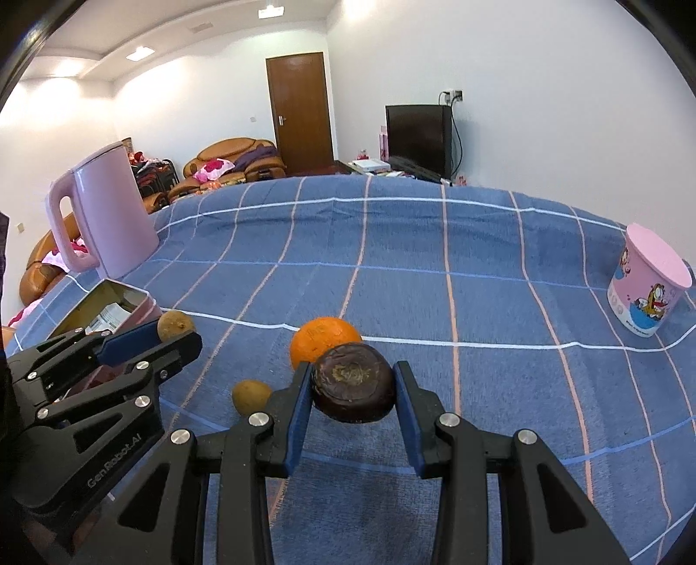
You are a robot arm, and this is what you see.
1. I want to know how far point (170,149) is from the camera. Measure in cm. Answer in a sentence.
Point (170,149) is at a depth of 291.0 cm.
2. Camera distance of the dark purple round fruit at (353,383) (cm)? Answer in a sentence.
In this image, the depth of the dark purple round fruit at (353,383) is roughly 10.6 cm.
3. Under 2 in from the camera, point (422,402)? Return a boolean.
False
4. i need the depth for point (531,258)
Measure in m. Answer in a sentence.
In this image, the depth of point (531,258) is roughly 0.241 m.
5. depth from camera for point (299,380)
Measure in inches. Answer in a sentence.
The estimated depth of point (299,380) from the camera is 3.9 in.
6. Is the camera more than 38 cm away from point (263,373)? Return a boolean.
False
